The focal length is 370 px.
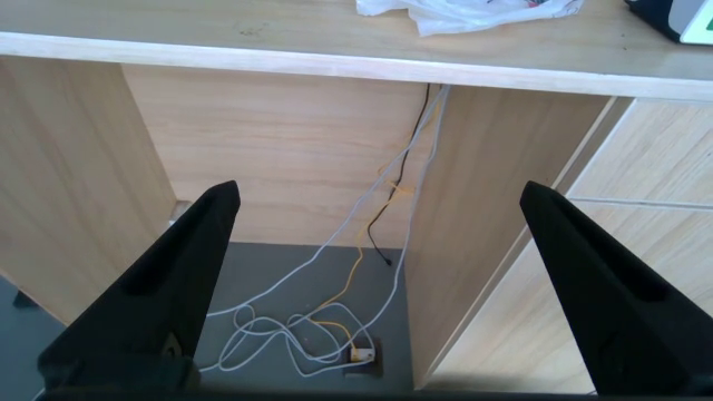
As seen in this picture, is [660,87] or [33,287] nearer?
[660,87]

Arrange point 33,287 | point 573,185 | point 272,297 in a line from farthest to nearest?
point 272,297 > point 33,287 > point 573,185

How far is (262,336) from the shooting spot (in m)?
1.127

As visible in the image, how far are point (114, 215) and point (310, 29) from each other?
80.1cm

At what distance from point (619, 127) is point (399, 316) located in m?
0.977

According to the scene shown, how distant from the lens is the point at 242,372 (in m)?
1.061

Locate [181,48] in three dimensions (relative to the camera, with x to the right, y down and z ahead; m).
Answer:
(-0.113, -0.101, 0.234)

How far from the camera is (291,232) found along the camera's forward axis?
4.215 ft

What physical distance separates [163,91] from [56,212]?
0.366 m

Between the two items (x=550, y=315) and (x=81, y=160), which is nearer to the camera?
(x=550, y=315)

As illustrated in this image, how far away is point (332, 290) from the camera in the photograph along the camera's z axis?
1.226 meters

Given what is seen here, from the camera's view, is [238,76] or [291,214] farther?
[291,214]

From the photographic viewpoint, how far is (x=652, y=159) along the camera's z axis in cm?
32.5

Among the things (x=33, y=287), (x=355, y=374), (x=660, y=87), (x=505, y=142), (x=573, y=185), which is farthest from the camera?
(x=355, y=374)

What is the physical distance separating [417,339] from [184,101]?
87.9 cm

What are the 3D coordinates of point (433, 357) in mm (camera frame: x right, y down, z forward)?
(177, 354, 864)

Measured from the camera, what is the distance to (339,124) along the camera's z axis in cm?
94.7

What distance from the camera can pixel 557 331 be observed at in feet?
2.078

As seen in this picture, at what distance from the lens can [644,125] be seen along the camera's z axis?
11.64 inches

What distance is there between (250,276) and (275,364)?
0.310 m

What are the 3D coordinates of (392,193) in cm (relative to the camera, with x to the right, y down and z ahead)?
(10.4, -3.9, 111.9)

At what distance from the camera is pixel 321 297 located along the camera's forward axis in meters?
1.209

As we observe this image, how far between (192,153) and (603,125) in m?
0.983
